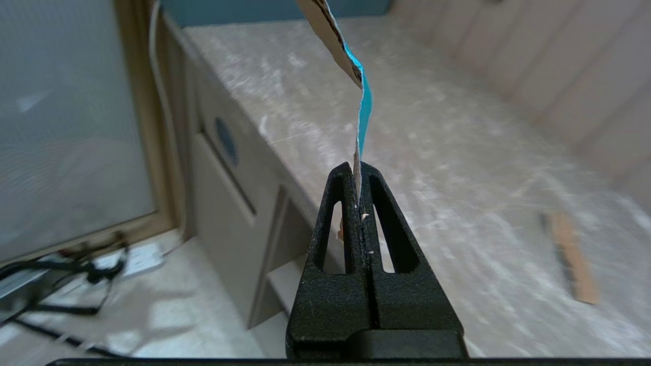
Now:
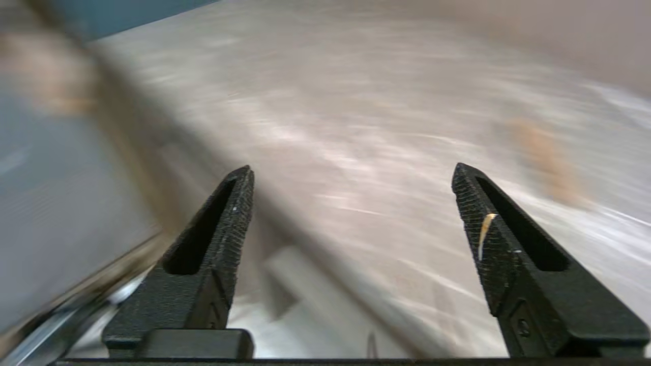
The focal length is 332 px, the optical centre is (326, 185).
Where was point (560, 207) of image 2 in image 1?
[572, 299]
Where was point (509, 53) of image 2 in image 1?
[542, 141]
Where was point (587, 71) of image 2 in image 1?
[606, 177]
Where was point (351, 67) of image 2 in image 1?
[404, 118]
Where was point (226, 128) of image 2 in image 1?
[286, 147]
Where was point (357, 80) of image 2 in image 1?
[408, 131]
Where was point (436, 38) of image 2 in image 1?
[480, 109]
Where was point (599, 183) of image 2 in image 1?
[608, 285]
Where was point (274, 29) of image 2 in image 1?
[339, 61]
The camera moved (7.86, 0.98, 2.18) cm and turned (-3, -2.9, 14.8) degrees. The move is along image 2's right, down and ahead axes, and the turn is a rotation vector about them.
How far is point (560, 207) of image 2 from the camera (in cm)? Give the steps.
Match in image 1: (572, 299)
Lens distortion: small
Corrected for the turn = (572, 299) rotated by (3, 2.9, -14.8) degrees = (616, 214)
Parallax in x = 616 - 560 = 56 px
Pixels from centre = 616 - 326 = 290 px
Depth = (focal length × move right - pixels from centre × move ahead) / parallax = (332 × 7.86 - 290 × 2.18) / 56 = (2609.52 - 632.2) / 56 = 1977.32 / 56 = 35.3 cm
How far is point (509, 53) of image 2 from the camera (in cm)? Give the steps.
Match in image 1: (542, 141)
Lens distortion: small
Corrected for the turn = (542, 141) rotated by (3, 2.9, -14.8) degrees = (548, 63)
Parallax in x = 548 - 509 = 39 px
Pixels from centre = 548 - 326 = 222 px
Depth = (focal length × move right - pixels from centre × move ahead) / parallax = (332 × 7.86 - 222 × 2.18) / 39 = (2609.52 - 483.96) / 39 = 2125.56 / 39 = 54.5 cm
